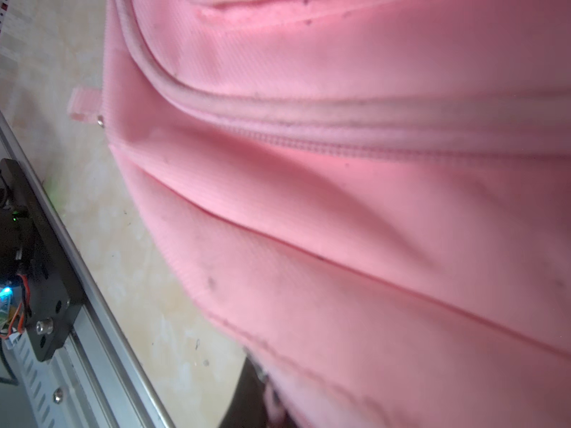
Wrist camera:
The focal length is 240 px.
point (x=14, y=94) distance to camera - 0.266 m
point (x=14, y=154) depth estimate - 0.251 m
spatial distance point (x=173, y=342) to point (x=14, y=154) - 0.301 m
